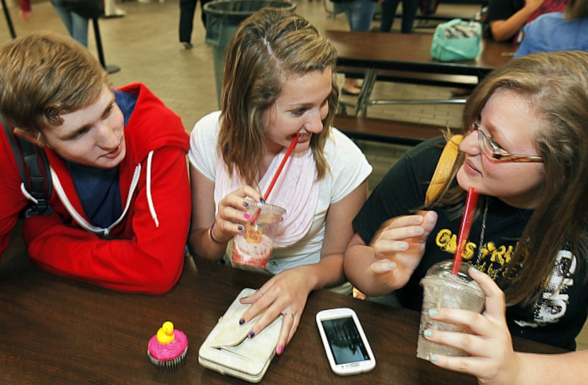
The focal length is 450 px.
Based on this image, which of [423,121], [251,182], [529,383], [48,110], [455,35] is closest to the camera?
[529,383]

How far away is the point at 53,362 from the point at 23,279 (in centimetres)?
31

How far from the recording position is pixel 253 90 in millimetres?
1122

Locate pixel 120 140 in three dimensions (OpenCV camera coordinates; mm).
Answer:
(-446, -133, 1147)

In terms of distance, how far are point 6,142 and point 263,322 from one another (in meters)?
0.79

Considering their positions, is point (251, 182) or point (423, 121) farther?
point (423, 121)

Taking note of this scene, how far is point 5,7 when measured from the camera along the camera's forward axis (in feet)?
17.1

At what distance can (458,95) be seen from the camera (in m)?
4.64

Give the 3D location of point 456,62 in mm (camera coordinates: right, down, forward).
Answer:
(987, -791, 2701)

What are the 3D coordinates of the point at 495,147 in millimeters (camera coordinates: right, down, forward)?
(411, -91, 908)

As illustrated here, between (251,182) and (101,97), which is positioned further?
(251,182)

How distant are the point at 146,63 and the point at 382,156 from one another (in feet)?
11.7

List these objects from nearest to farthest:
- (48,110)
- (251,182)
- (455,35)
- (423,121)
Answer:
(48,110)
(251,182)
(455,35)
(423,121)

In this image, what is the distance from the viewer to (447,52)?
2691mm

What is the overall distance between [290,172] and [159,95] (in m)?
3.79

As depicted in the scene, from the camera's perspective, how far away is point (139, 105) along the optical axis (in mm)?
1249

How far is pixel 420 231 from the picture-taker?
87cm

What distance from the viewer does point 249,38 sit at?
1.12 metres

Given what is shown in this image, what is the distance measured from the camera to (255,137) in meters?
1.19

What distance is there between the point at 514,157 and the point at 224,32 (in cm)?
244

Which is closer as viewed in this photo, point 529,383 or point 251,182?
point 529,383

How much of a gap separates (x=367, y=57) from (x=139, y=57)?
407 cm

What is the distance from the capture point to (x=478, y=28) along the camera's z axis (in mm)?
2756
